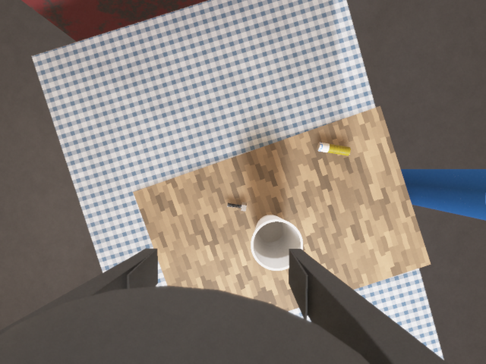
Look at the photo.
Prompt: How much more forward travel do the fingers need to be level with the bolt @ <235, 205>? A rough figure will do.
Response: The bolt @ <235, 205> is 27 centimeters ahead.

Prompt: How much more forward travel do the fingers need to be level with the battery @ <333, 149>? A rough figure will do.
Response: The battery @ <333, 149> is 26 centimeters ahead.

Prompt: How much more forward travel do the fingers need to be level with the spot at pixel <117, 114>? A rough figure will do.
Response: The spot at pixel <117, 114> is 28 centimeters ahead.

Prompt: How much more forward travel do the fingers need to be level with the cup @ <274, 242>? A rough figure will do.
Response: The cup @ <274, 242> is 27 centimeters ahead.

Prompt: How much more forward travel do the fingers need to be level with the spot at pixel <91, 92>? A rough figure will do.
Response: The spot at pixel <91, 92> is 28 centimeters ahead.

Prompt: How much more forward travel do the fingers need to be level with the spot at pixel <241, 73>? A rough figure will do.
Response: The spot at pixel <241, 73> is 28 centimeters ahead.

